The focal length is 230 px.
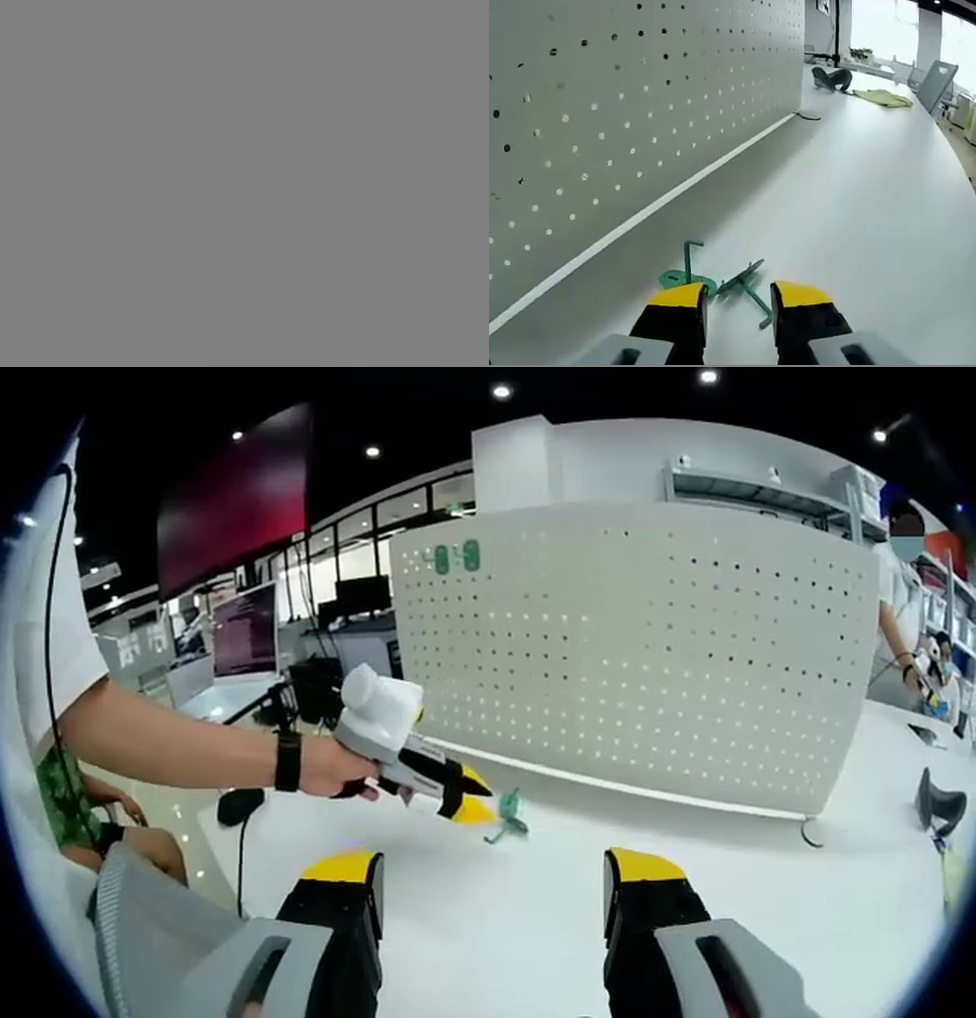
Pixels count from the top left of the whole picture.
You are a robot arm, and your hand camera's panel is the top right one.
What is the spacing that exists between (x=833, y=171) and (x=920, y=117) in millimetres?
603

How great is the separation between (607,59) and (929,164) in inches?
19.57

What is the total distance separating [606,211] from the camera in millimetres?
187

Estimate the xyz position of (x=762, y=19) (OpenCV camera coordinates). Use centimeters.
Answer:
(4.5, -24.4, 27.5)

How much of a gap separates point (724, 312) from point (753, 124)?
0.284 m

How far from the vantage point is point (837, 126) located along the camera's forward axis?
435 millimetres

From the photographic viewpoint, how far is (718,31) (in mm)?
222

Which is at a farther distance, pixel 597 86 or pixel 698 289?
pixel 597 86

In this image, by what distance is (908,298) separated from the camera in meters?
0.131

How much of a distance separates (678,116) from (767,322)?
20.4 centimetres

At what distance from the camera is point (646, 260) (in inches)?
7.23

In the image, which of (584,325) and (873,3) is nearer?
(584,325)

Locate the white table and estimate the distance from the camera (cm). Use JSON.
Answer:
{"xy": [869, 204], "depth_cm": 23.4}

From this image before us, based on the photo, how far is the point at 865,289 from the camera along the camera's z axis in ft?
0.490

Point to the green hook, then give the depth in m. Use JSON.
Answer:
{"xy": [735, 281], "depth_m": 0.160}

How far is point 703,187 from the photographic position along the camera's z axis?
273 millimetres

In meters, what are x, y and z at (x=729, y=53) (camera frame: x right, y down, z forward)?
(-0.004, -0.158, 0.249)

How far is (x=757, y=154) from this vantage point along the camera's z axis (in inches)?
13.29

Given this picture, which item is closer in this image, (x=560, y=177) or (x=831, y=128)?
(x=560, y=177)
